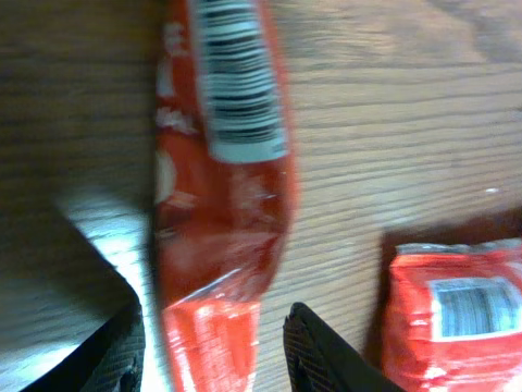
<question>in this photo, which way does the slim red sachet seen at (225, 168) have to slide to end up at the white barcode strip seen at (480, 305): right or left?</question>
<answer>right</answer>
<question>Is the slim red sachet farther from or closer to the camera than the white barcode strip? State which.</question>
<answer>closer</answer>
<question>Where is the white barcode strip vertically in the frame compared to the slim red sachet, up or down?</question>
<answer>down</answer>
